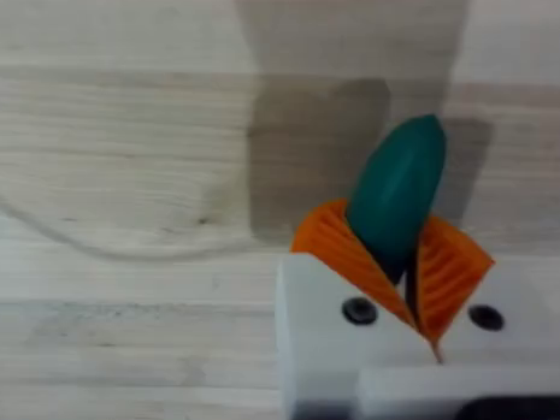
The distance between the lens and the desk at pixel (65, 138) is 0.189 m.
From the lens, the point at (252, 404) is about 0.287 m away.
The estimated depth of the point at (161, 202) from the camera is 0.207 m.
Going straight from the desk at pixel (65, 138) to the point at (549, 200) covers 0.222 m.
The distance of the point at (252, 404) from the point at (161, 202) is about 0.159 m.
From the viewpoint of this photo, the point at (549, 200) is 0.209 m away.
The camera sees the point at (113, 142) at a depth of 0.190 m.
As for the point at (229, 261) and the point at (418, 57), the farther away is the point at (229, 261).
